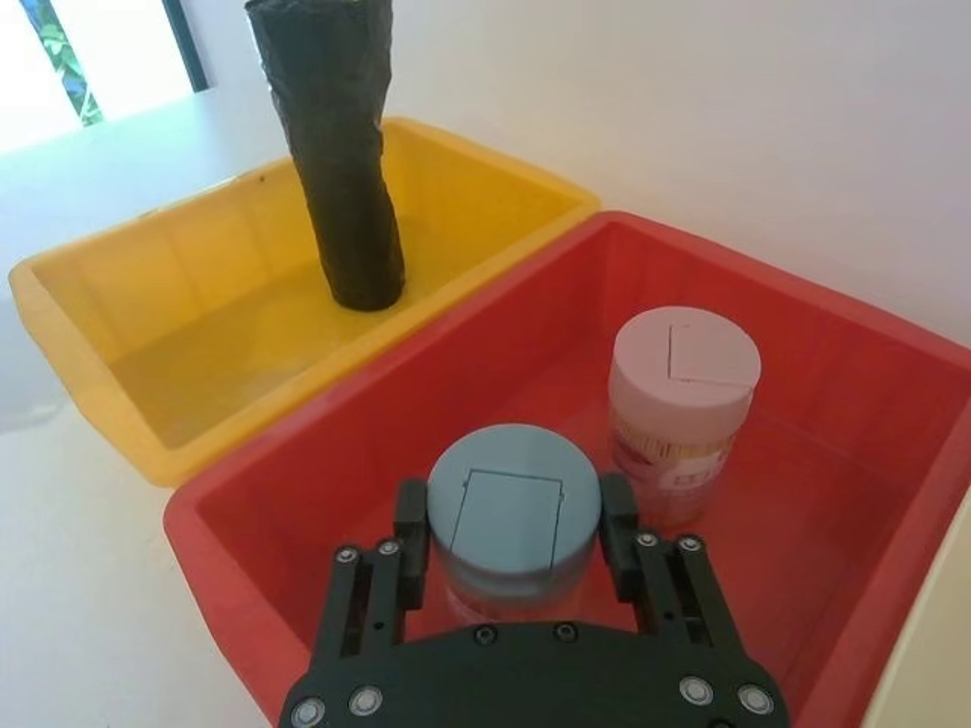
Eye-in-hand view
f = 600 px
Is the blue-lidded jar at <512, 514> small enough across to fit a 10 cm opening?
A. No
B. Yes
B
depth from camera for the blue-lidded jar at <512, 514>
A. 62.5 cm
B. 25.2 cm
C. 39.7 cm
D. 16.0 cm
D
